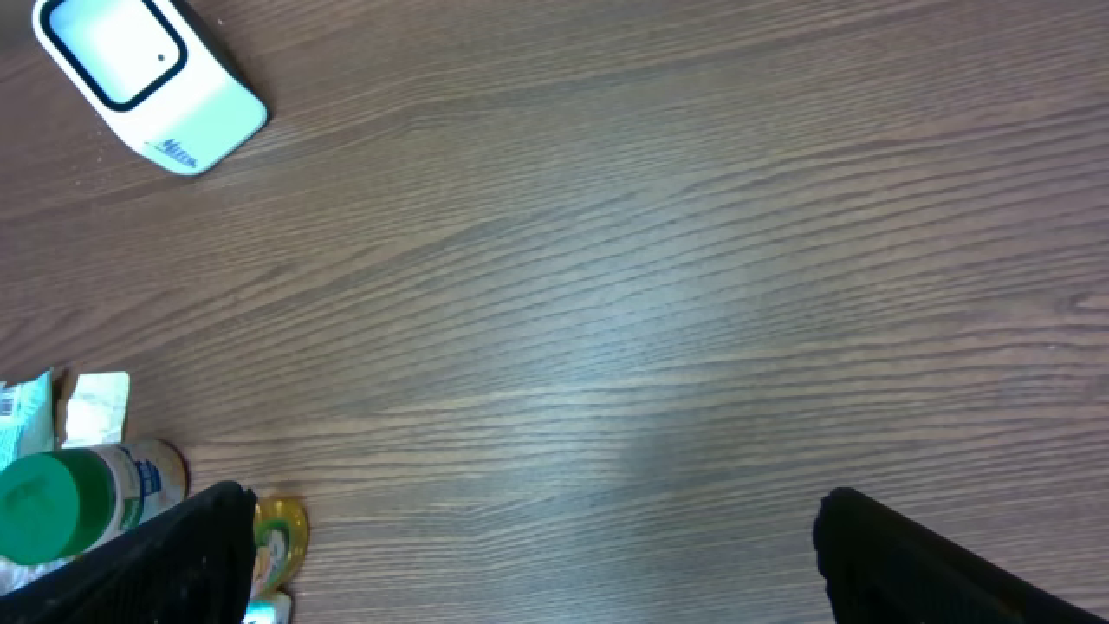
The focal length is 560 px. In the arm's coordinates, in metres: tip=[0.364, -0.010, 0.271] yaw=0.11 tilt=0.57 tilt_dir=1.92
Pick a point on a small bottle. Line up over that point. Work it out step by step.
Small bottle: pixel (82, 494)
Where the gripper would land: (613, 414)
Error right in the picture ≈ -0.318 m
Error up in the picture ≈ -0.051 m
Picture right, in the arm's axes = (cos(yaw), sin(yaw)) = (cos(0.11), sin(0.11)) = (0.994, 0.110)
Picture up, in the arm's axes = (-sin(yaw), cos(yaw)) = (-0.110, 0.994)
Move = error right × picture right + error up × picture up = -0.318 × (0.994, 0.110) + (-0.051) × (-0.110, 0.994) = (-0.310, -0.086) m
Target = tip + move = (0.364, -0.010) + (-0.310, -0.086) = (0.054, -0.096) m
Length of the move = √((-0.310)² + (-0.086)²) = 0.322 m
Lined up to begin with (within 0.02 m)? 0.322 ≥ 0.02, so no
